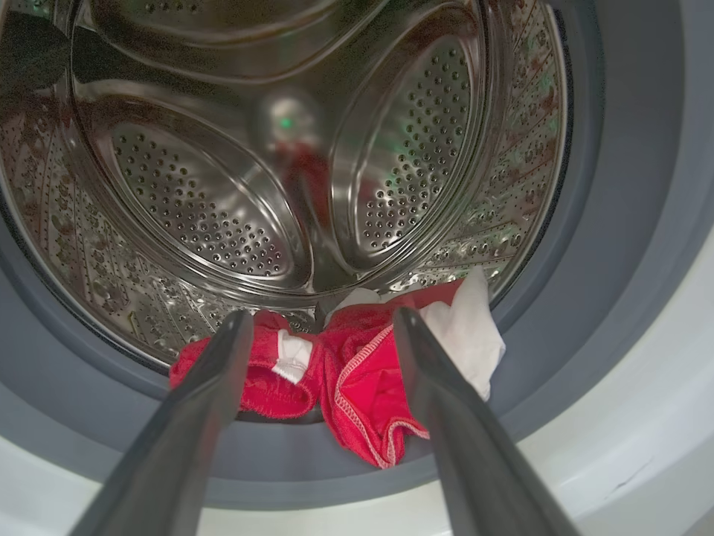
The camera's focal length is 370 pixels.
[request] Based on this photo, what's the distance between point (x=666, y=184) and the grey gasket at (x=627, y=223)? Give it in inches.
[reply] 0.8
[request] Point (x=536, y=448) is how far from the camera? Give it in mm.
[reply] 185
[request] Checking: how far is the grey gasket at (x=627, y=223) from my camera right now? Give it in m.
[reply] 0.127
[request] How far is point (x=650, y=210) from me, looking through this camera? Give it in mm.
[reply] 118
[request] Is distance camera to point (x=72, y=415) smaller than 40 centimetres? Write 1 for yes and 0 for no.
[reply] 1
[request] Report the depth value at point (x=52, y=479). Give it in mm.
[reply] 158
